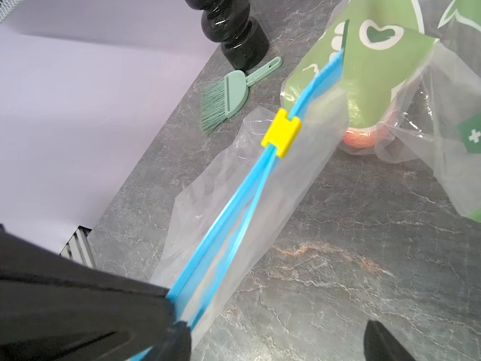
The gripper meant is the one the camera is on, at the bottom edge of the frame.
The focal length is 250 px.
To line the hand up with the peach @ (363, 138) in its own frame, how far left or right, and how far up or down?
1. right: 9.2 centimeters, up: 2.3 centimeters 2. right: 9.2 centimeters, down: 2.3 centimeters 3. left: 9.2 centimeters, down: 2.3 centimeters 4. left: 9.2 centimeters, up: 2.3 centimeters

1. right: 9.2 centimeters, up: 2.3 centimeters

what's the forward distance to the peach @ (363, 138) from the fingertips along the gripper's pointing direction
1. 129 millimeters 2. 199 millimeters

2. 199 millimeters

